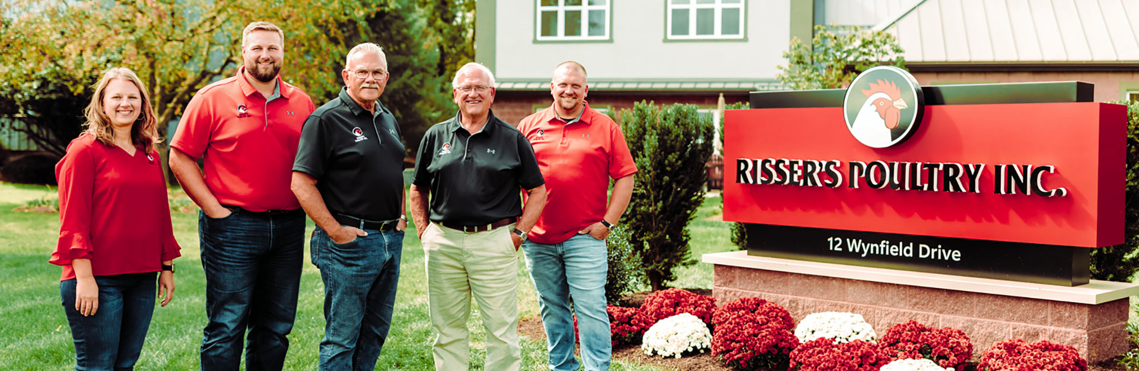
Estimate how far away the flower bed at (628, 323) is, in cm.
613.7
